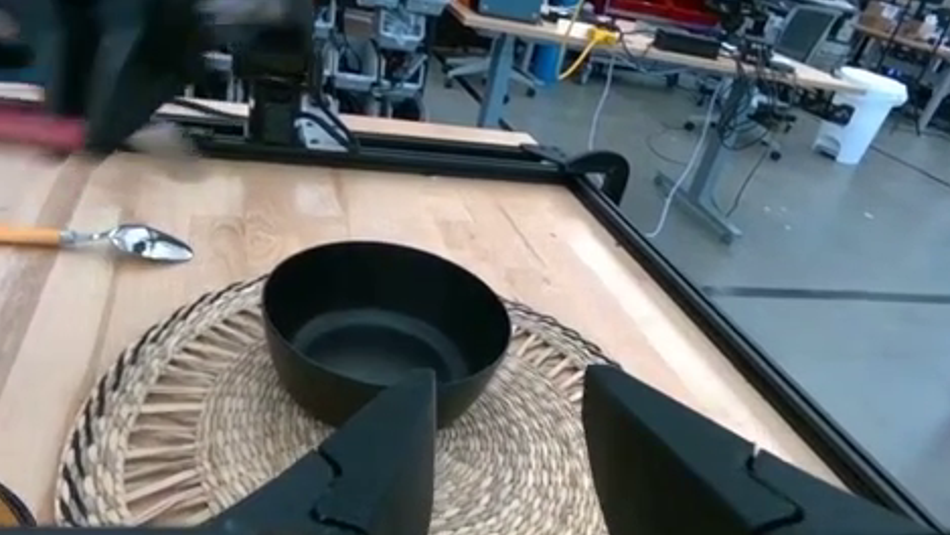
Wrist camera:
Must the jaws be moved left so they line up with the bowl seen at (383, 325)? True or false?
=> true
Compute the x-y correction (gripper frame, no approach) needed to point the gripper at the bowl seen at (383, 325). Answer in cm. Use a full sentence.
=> The in-plane displacement from the gripper axis to the bowl seen at (383, 325) amounts to 5.8 centimetres to the left and 15.1 centimetres down.
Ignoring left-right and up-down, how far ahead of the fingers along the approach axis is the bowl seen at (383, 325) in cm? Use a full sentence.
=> The bowl seen at (383, 325) lies ahead of the gripper tips, along the gripper axis, by 35.6 centimetres.
